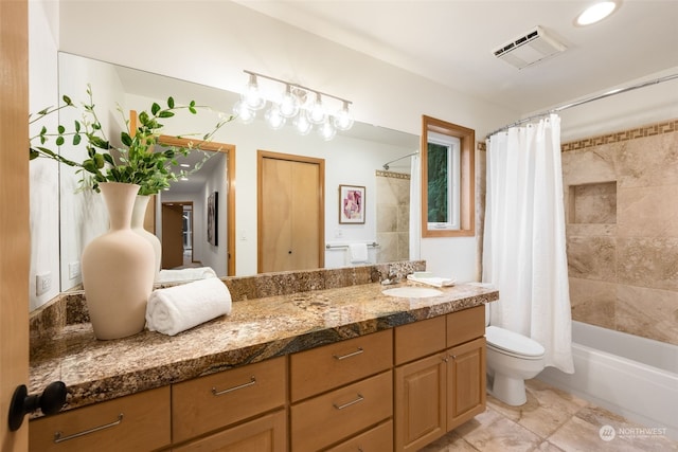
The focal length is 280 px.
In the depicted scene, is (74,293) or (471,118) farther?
(471,118)

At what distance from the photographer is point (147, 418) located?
76 centimetres

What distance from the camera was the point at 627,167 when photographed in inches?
89.0

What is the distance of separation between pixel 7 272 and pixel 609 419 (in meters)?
2.90

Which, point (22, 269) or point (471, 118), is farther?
point (471, 118)

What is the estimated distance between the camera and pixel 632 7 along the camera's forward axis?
4.86 ft

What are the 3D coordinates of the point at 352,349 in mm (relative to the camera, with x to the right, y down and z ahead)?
(54, 505, 1123)

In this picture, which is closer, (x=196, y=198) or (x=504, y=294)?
(x=196, y=198)

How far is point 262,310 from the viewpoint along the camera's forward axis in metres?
1.27

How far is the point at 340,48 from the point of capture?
1.80m

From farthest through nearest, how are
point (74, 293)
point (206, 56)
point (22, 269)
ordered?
1. point (206, 56)
2. point (74, 293)
3. point (22, 269)

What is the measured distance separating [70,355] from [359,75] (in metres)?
2.00

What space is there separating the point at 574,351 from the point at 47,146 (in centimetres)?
324

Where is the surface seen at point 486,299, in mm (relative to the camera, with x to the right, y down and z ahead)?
(859, 425, 1603)

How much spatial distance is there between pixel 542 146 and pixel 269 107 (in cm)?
204

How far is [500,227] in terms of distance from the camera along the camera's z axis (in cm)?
240

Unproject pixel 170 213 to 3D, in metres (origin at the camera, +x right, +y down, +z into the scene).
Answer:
(-0.83, -0.06, 1.35)

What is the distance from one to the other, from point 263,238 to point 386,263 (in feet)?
2.95

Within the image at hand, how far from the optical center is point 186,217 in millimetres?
1389

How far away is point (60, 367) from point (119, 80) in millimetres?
1154

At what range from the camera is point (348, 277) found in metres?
1.79

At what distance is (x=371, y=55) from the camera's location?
75.5 inches

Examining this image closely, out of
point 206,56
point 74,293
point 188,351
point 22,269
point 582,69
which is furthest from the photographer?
point 582,69
